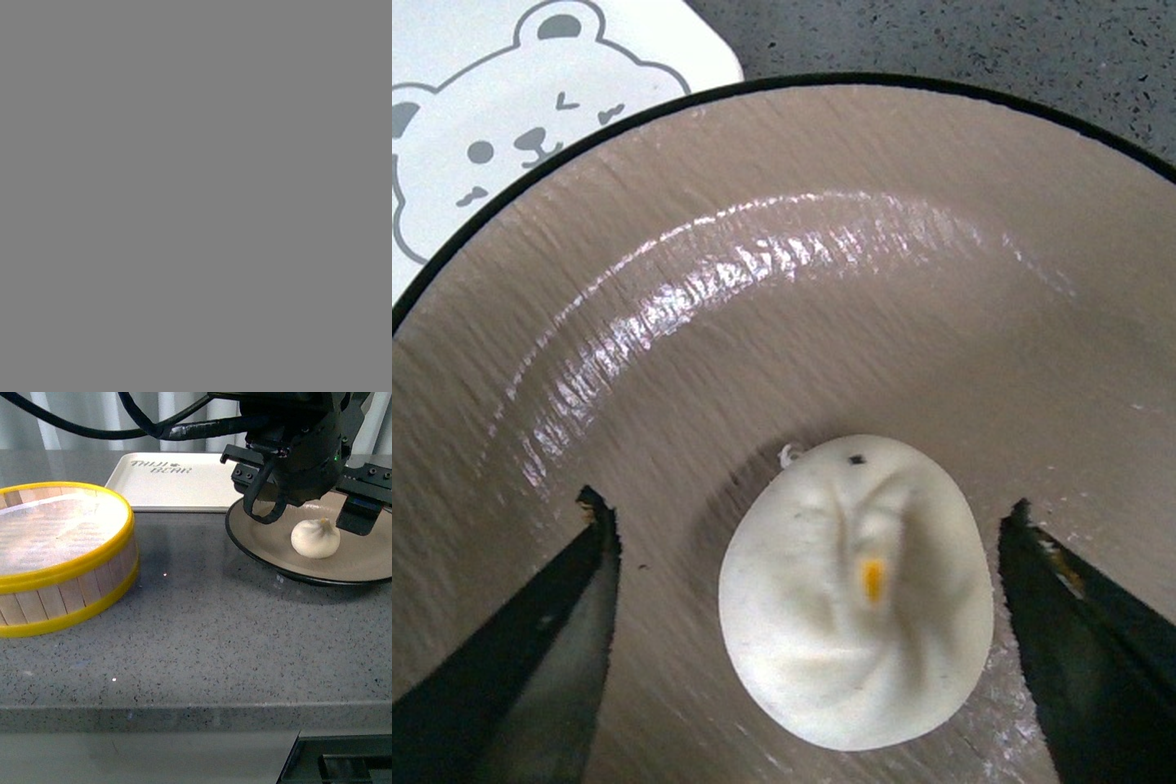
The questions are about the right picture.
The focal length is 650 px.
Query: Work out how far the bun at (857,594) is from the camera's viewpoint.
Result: About 5 inches.
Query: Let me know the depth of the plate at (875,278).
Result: About 7 inches.
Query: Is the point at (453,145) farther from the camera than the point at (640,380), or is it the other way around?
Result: The point at (453,145).
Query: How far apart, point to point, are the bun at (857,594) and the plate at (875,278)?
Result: About 3 inches.
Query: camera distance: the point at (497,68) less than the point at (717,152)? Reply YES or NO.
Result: NO.
